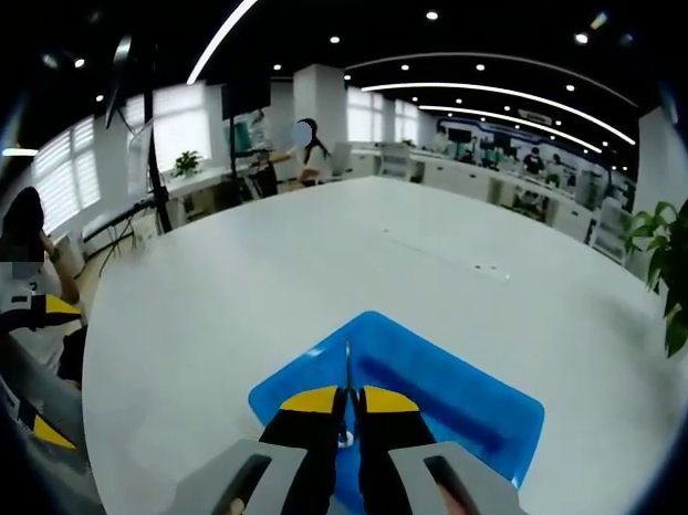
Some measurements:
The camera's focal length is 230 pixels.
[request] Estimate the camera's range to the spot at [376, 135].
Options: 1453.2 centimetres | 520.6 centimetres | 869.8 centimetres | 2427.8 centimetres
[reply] 520.6 centimetres
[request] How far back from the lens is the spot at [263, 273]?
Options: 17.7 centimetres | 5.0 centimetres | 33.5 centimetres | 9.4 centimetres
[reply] 33.5 centimetres
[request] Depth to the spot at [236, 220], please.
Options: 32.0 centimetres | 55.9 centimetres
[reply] 55.9 centimetres
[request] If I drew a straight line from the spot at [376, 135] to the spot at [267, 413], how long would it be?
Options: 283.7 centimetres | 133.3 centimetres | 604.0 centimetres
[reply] 604.0 centimetres
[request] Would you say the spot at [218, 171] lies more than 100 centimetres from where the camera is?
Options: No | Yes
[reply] Yes
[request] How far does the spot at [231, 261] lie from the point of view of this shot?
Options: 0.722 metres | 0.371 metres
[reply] 0.371 metres
